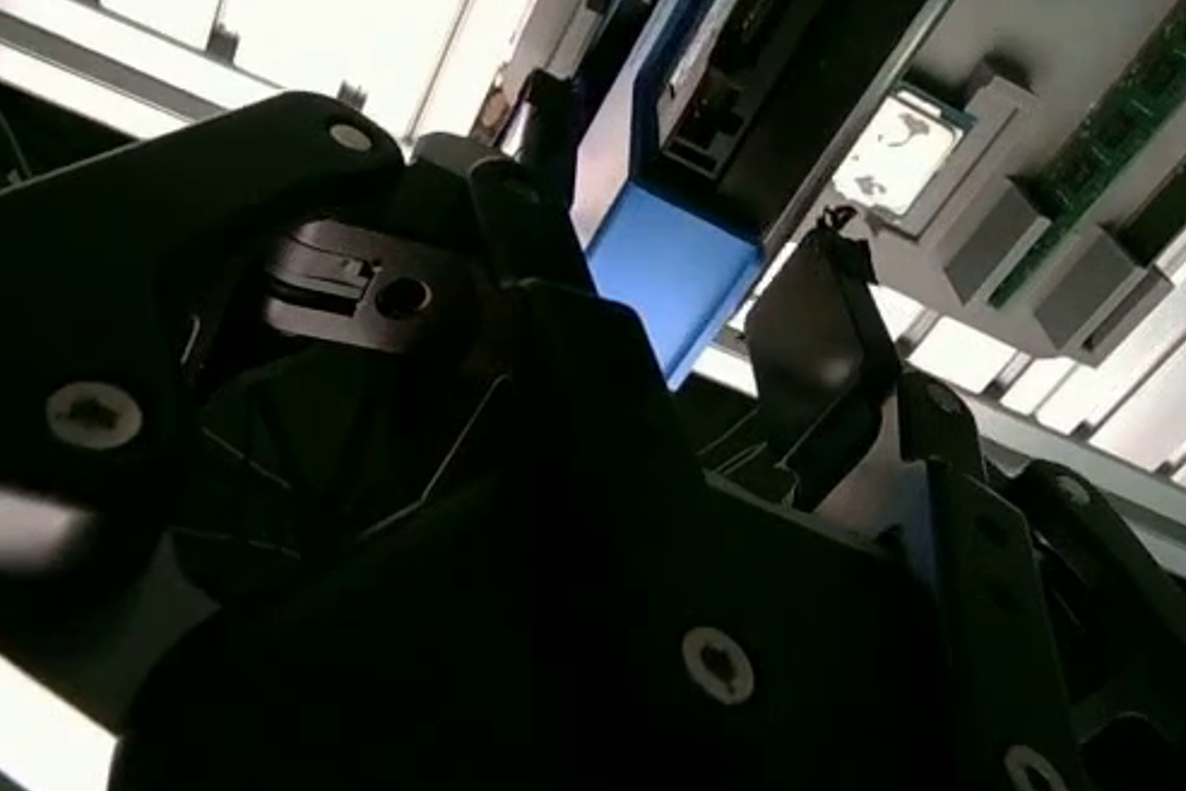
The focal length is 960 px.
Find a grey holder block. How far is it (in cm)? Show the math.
Position in the image: (1001, 227)
Endpoints: (951, 285), (1028, 198)
Size in the image = sqrt((1028 - 951)**2 + (285 - 198)**2) = 116 px
Actual size ~ 3.3 cm
Depth = focal length * actual size / size in the image = 960 * 3.3 / 116 = 27.3 cm
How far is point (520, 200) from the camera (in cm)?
11.4
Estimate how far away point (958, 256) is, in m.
0.29
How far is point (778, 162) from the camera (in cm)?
12.4
